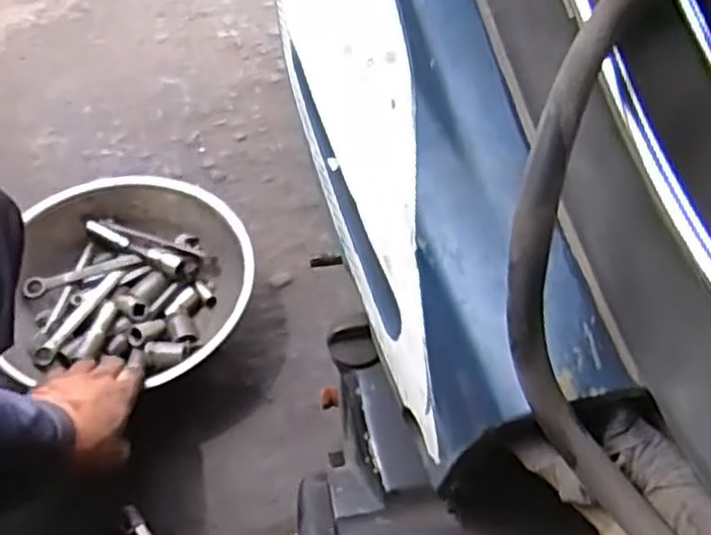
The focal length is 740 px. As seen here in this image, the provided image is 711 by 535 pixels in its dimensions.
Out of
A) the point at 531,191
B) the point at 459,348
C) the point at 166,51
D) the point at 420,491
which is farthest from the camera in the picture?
the point at 166,51

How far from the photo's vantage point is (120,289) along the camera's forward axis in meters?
0.789

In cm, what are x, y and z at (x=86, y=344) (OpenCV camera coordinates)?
(-27.2, 7.8, 74.6)

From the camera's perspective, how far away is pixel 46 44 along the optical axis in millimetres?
1093

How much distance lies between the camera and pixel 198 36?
1.142 metres

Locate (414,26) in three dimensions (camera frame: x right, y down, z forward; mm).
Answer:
(23, -93, 290)

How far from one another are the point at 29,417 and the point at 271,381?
29.4cm

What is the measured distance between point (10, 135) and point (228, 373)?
1.558 feet

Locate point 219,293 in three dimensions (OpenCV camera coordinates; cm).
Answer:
(-14.8, 2.9, 80.7)

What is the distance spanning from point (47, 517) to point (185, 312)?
0.777 feet

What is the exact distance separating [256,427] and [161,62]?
24.43 inches

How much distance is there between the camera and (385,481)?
1.081 feet

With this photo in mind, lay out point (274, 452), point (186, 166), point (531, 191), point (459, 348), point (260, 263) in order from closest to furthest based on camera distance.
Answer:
point (531, 191)
point (459, 348)
point (274, 452)
point (260, 263)
point (186, 166)

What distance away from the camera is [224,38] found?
3.731 ft

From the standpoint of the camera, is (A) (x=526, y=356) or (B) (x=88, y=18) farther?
(B) (x=88, y=18)

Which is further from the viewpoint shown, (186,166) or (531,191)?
(186,166)

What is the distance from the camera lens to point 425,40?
28.6 centimetres

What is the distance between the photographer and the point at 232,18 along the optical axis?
1.163m

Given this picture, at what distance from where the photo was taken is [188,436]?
712 millimetres

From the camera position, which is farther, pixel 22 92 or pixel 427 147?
pixel 22 92

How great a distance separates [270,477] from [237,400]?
8.8cm

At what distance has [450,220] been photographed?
0.266 metres
